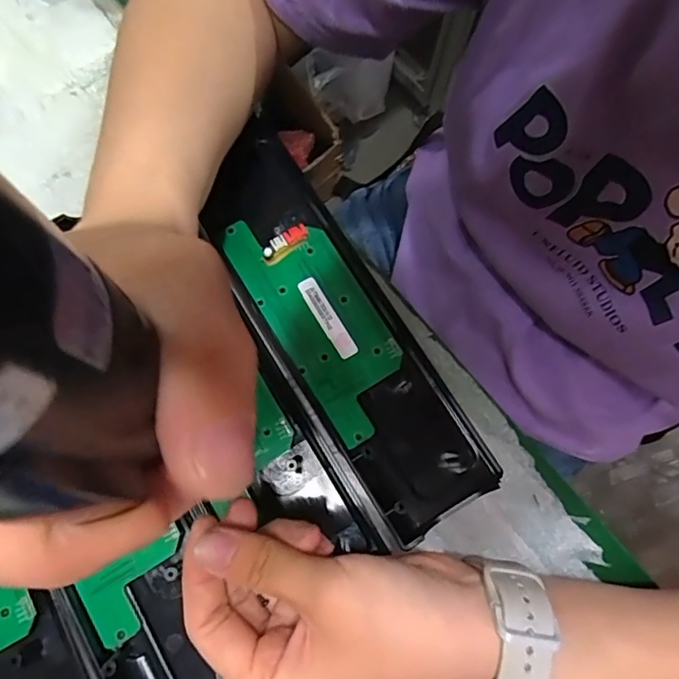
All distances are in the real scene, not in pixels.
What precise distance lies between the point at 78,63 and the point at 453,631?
0.366 m

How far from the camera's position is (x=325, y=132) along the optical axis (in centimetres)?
99.7

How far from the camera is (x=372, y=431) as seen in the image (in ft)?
0.887

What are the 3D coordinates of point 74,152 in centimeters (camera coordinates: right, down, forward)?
(-15.6, -11.0, 30.8)

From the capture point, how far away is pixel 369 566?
0.650 ft

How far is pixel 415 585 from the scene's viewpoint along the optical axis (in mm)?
194

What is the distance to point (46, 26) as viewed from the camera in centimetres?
32.4

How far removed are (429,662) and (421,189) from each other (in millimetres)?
355

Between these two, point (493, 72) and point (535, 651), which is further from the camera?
point (493, 72)

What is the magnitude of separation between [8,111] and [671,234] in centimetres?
37.2

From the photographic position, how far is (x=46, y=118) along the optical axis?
316mm

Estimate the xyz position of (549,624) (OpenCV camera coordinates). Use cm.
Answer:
(7.8, 10.5, 19.3)

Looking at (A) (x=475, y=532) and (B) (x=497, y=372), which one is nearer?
(A) (x=475, y=532)

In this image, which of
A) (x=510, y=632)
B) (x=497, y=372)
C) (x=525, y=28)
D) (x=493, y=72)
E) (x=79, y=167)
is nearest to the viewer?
(x=510, y=632)

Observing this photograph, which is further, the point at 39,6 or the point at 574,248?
the point at 39,6

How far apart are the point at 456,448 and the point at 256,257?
0.496 ft

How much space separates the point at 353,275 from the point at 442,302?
0.152 metres

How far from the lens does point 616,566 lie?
0.897ft

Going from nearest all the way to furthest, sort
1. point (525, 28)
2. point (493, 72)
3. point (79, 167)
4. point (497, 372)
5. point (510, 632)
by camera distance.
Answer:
1. point (510, 632)
2. point (525, 28)
3. point (493, 72)
4. point (79, 167)
5. point (497, 372)

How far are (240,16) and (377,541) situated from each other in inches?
10.57

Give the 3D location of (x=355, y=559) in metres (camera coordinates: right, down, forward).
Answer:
(0.006, 0.084, 0.200)

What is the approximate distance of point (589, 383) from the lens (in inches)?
14.92

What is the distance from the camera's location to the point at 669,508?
73.4 cm
